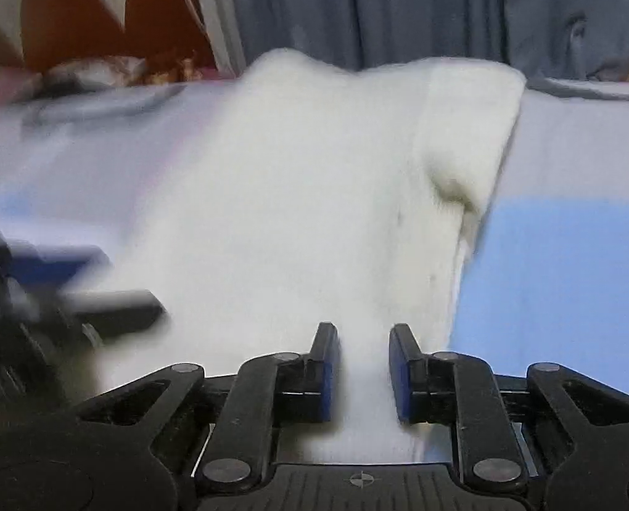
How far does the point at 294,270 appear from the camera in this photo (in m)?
0.169

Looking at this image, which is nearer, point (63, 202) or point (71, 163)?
point (63, 202)

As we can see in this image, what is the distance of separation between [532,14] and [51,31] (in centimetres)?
169.3

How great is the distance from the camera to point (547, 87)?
309mm

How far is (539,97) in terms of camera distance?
297mm

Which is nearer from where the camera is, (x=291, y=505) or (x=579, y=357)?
(x=291, y=505)

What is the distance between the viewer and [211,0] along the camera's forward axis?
121.7cm

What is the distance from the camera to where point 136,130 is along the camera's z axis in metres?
0.402

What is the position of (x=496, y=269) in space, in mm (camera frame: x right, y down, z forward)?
(80, 7, 191)

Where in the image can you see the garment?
[337,182]

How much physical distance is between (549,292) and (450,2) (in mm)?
1089

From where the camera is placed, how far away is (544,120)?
0.272 meters

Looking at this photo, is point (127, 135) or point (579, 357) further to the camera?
point (127, 135)

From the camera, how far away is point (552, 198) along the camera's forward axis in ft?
0.704

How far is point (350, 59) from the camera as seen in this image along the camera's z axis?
1.155m

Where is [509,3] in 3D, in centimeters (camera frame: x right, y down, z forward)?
(44.9, -59.5, 89.2)

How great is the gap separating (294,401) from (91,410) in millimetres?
41

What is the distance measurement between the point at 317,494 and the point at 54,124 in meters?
0.578
